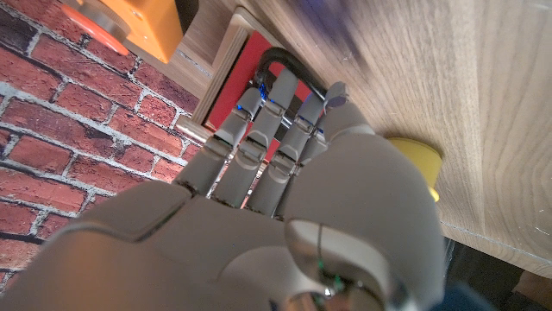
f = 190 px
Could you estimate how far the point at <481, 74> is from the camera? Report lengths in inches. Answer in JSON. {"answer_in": 5}
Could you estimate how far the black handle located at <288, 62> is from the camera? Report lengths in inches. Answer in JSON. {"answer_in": 5}
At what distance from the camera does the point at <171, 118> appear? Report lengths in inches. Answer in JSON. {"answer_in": 23}
